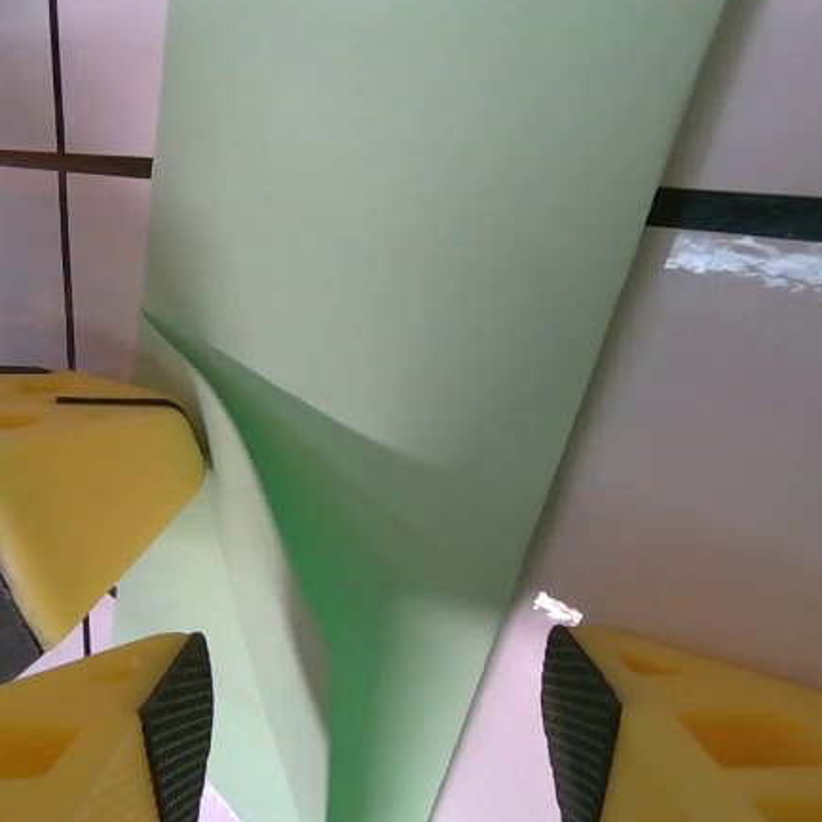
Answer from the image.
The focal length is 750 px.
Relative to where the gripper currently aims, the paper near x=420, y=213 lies 6 mm right and 49 mm up.
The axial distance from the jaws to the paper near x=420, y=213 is 31 mm.
